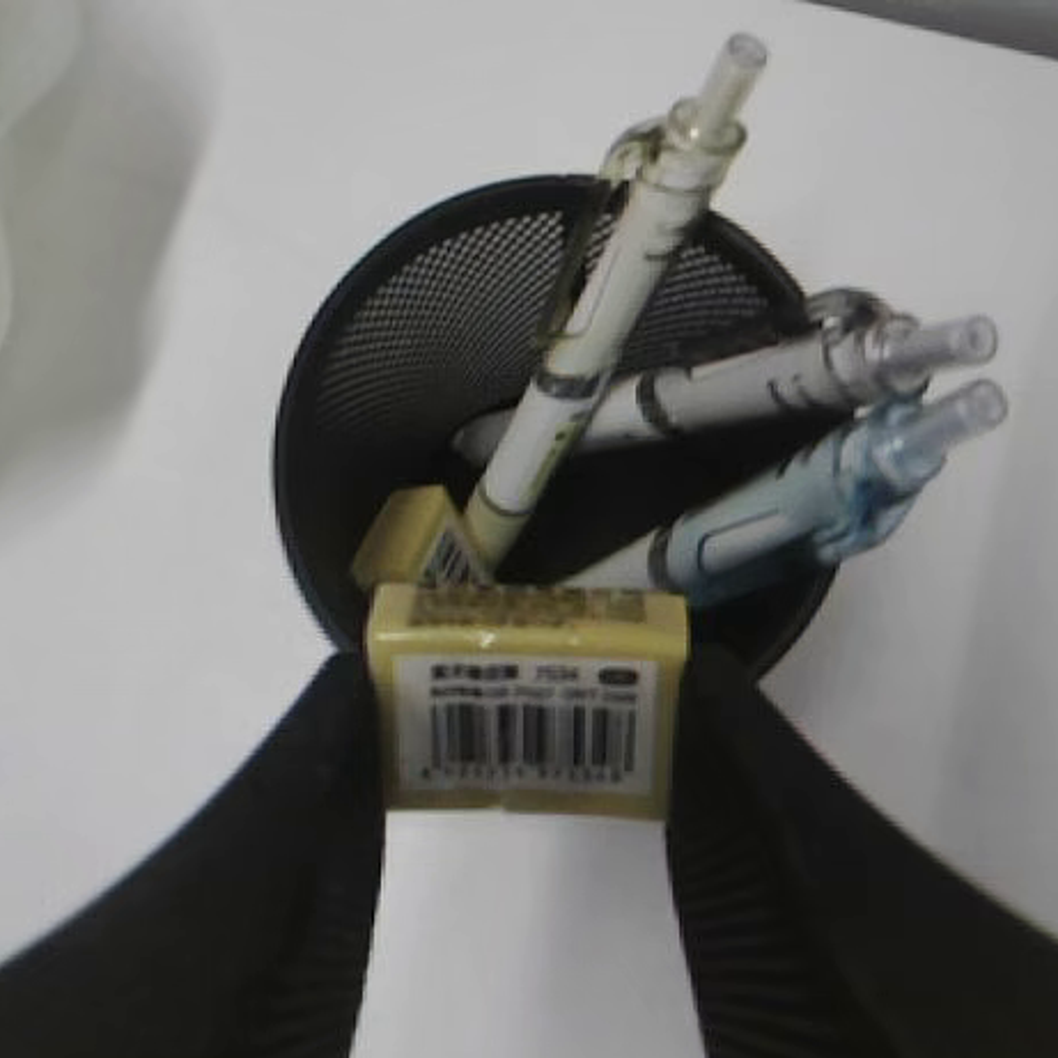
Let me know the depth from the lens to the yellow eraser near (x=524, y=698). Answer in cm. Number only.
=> 11
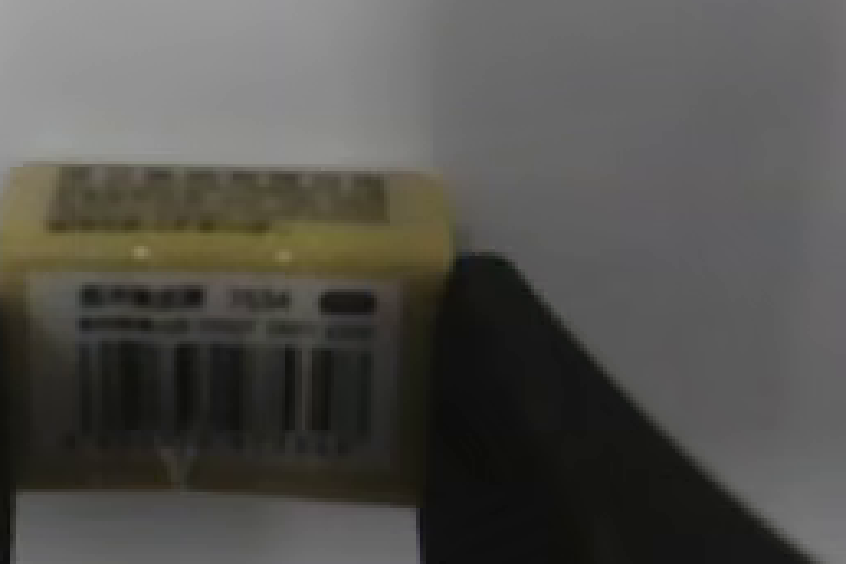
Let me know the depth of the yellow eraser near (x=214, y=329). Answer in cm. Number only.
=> 11
